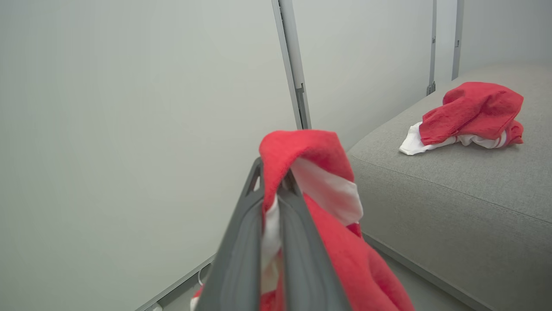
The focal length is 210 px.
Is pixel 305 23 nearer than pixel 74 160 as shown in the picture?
No

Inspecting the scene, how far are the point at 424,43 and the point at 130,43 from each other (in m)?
1.51

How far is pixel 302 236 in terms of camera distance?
0.06m

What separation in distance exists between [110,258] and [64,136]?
0.34 m

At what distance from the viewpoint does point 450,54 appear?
1327 millimetres

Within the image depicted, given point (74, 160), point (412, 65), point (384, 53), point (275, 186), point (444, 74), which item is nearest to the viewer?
point (275, 186)

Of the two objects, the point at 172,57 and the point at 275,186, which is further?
the point at 172,57

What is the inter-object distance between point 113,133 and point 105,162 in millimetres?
74

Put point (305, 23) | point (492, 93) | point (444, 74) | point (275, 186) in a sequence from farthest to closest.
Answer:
point (444, 74)
point (305, 23)
point (492, 93)
point (275, 186)

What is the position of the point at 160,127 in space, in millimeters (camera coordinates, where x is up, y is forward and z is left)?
(55, 543, 300)

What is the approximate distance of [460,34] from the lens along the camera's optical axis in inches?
49.24

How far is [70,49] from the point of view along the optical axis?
0.41 m

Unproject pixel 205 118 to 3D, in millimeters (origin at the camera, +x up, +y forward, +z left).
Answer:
(88, 605, 202)

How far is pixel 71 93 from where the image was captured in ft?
1.41

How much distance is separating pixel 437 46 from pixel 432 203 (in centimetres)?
144.5

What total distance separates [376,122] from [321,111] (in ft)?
1.43

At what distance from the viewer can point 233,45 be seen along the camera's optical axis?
0.60 meters

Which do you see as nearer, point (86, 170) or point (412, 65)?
point (86, 170)

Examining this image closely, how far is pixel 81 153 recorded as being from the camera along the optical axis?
18.16 inches

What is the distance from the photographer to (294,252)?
0.195ft

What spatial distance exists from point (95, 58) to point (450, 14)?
176.4cm

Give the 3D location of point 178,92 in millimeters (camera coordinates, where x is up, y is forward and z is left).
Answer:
(148, 549, 255)

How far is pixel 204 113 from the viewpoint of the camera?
23.64 inches
